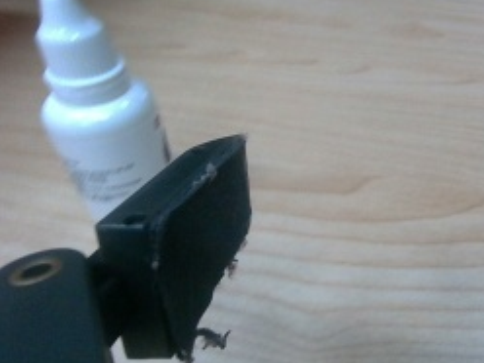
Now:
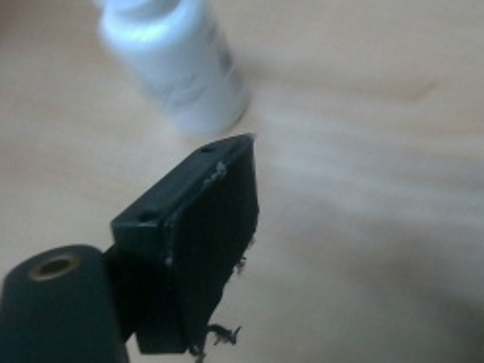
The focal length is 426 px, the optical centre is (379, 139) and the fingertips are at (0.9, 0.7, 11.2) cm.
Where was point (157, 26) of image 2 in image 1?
[100, 110]
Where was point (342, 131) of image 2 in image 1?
[281, 224]
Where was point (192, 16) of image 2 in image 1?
[137, 105]
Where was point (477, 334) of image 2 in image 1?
out of view
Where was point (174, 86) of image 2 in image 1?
[108, 176]
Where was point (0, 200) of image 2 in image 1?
out of view
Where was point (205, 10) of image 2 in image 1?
[152, 101]
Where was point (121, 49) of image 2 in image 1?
[57, 135]
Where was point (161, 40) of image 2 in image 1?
[102, 124]
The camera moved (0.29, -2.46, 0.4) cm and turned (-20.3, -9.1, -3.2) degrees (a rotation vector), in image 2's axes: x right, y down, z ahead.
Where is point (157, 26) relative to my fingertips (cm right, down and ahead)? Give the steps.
In image 1: (100, 110)
Lens distortion: small
Without the rotation = (100, 110) rotated by (20.3, 9.1, 3.2) degrees = (174, -57)
Shift in y = -57 - 26 = -83 px
Pixels from centre = -57 - 139 = -196 px
Depth = (focal length * move down - pixels from centre * move ahead) / shift = (426 * (-2.46) - (-196) * 0.4) / (-83) = (-1047.96 - (-78.4)) / (-83) = -969.56 / (-83) = 11.7 cm
Right of the camera = (x - centre x) * depth / focal length = (157 - 379) * 11.7 / 426 = -6.1 cm
Down from the camera = (y - centre y) * depth / focal length = (26 - 139) * 11.7 / 426 = -3.1 cm
From the fingertips = (right, down, depth) - fingertips = (-6.1, -3.1, 11.7) - (0.9, 0.7, 11.2) = (-7.0, -3.8, 0.5) cm
Between the fingers? no
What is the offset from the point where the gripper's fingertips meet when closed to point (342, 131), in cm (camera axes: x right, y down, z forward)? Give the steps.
In image 1: (281, 224)
Lens distortion: small
Without the rotation = (281, 224) rotated by (20.3, 9.1, 3.2) degrees = (351, 67)
Shift in y = 67 - 131 = -64 px
Pixels from centre = 67 - 139 = -72 px
Depth = (focal length * move down - pixels from centre * move ahead) / shift = (426 * (-2.46) - (-72) * 0.4) / (-64) = (-1047.96 - (-28.8)) / (-64) = -1019.16 / (-64) = 15.9 cm
Right of the camera = (x - centre x) * depth / focal length = (342 - 379) * 15.9 / 426 = -1.4 cm
Down from the camera = (y - centre y) * depth / focal length = (131 - 139) * 15.9 / 426 = -0.3 cm
From the fingertips = (right, down, depth) - fingertips = (-1.4, -0.3, 15.9) - (0.9, 0.7, 11.2) = (-2.3, -1.0, 4.7) cm
Between the fingers? no
